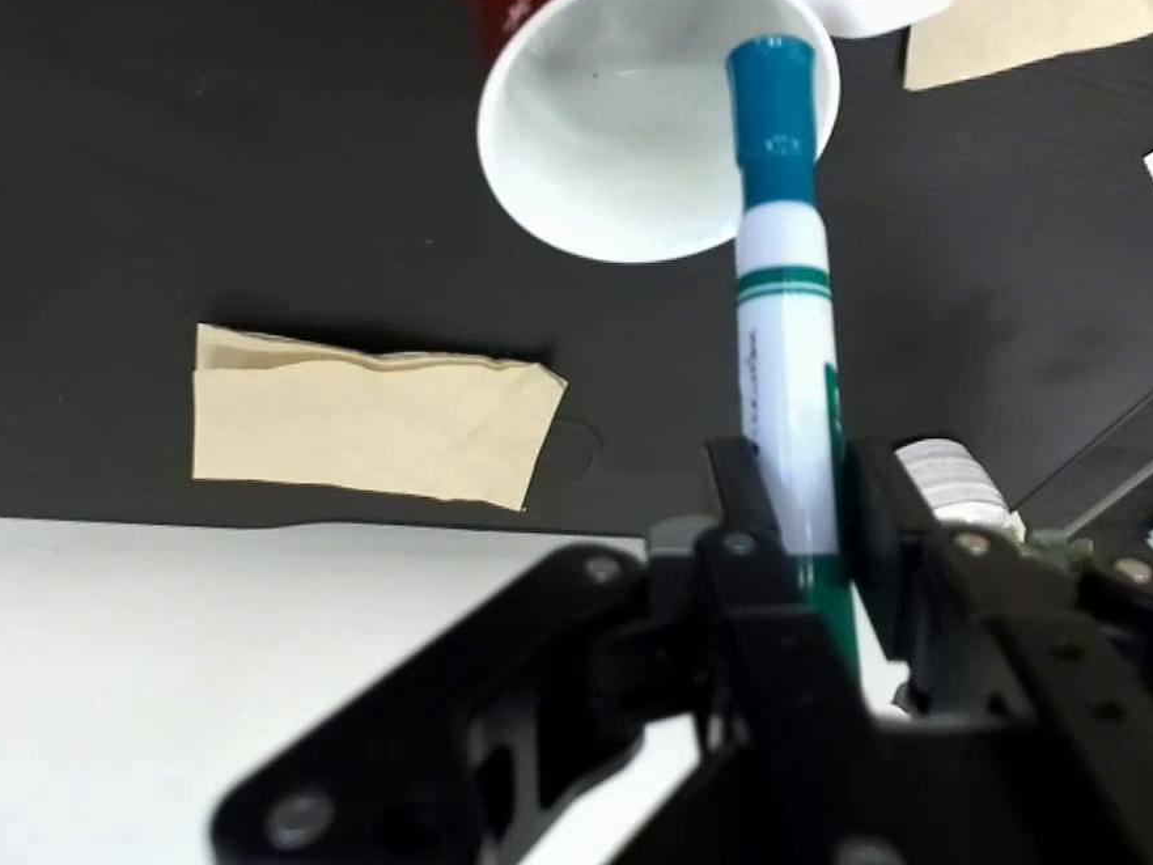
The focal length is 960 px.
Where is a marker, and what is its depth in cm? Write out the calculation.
Position in the image: (785, 310)
Edge pixels: (738, 361), (835, 353)
Size in pixels = sqrt((835 - 738)**2 + (361 - 353)**2) = 97 px
True size ~ 1.7 cm
Distance from the camera = focal length * true size / size in pixels = 960 * 1.7 / 97 = 16.8 cm
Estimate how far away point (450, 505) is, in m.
0.545
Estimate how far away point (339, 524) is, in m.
0.544
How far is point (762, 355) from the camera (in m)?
0.166
